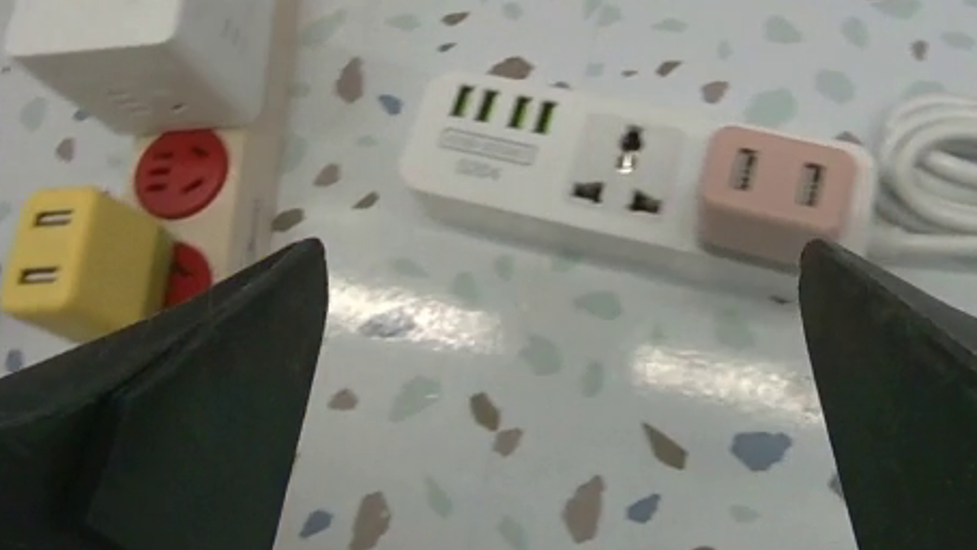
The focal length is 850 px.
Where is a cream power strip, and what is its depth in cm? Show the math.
Position in the image: (673, 179)
Endpoints: (622, 260), (652, 106)
Size in pixels = sqrt((652 - 622)^2 + (260 - 106)^2) = 157 px
Real size: about 5.3 cm
Distance from the camera = focal length * real size / size in pixels = 850 * 5.3 / 157 = 28.7 cm
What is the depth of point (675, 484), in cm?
27.0
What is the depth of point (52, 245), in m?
0.247
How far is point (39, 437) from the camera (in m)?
0.070
